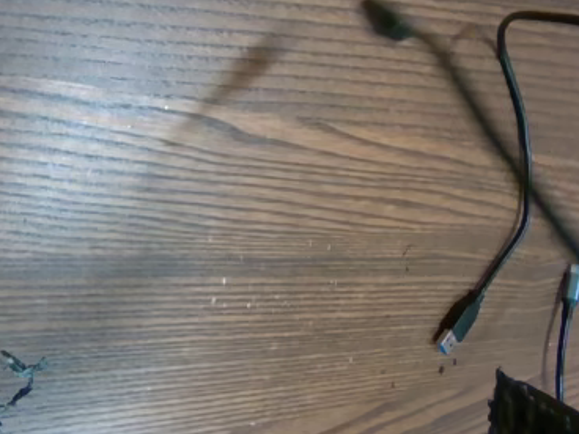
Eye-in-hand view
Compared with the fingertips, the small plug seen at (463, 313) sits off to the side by 140 millimetres right.
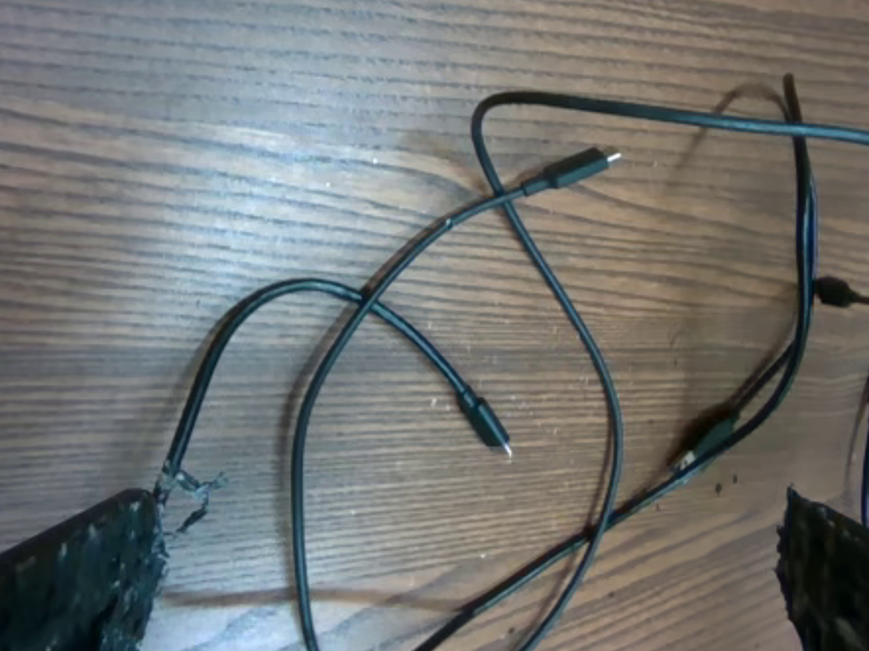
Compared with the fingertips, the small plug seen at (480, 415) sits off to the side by 1 millimetre right.
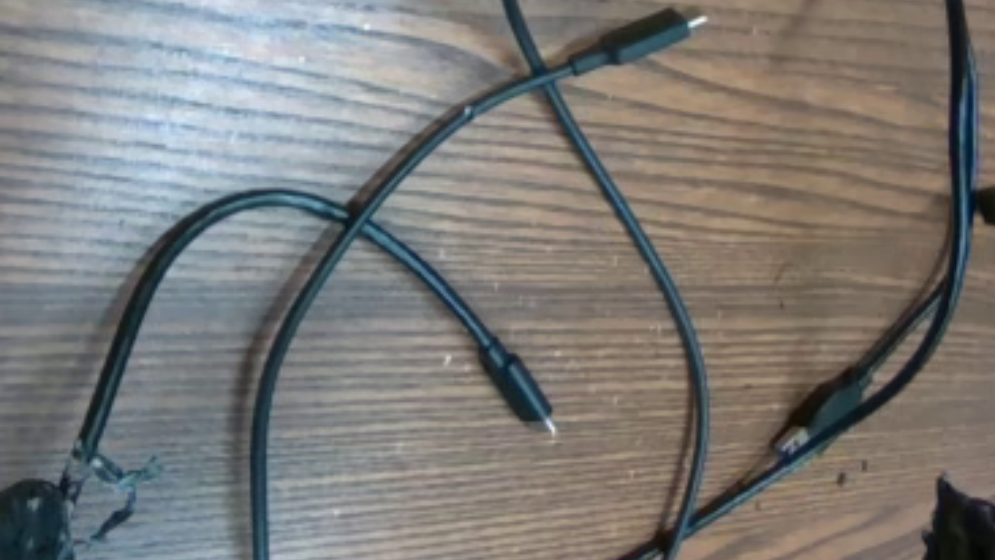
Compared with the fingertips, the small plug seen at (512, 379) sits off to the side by 1 millimetre right.
